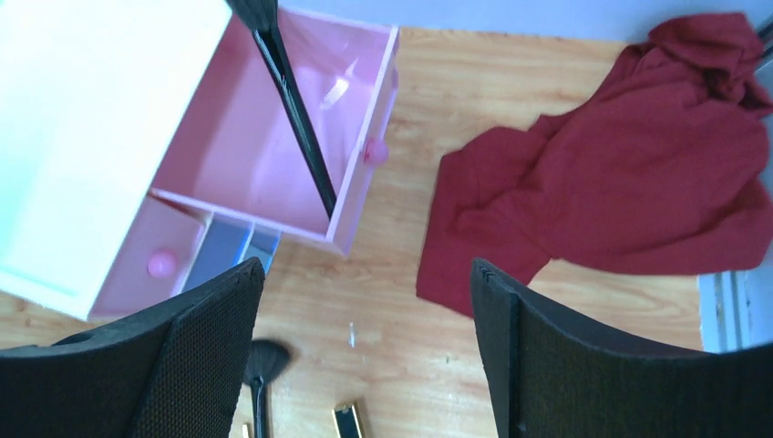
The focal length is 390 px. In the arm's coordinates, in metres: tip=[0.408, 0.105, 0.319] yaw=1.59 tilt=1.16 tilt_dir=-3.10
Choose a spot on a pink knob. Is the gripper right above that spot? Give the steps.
Pink knob: at (162, 264)
Where the gripper would land: (392, 311)
Error right in the picture ≈ -0.146 m
Error up in the picture ≈ 0.019 m
Picture right, in the arm's axes = (cos(yaw), sin(yaw)) = (cos(1.59), sin(1.59)) = (-0.019, 1.000)
Picture up, in the arm's axes = (-sin(yaw), cos(yaw)) = (-1.000, -0.019)
Move = error right × picture right + error up × picture up = -0.146 × (-0.019, 1.000) + 0.019 × (-1.000, -0.019) = (-0.016, -0.146) m
Target = tip + move = (0.408, 0.105) + (-0.016, -0.146) = (0.392, -0.041) m
Distance to move = √((-0.016)² + (-0.146)²) = 0.147 m
Lined up (within 0.02 m)? 0.147 ≥ 0.02, so no
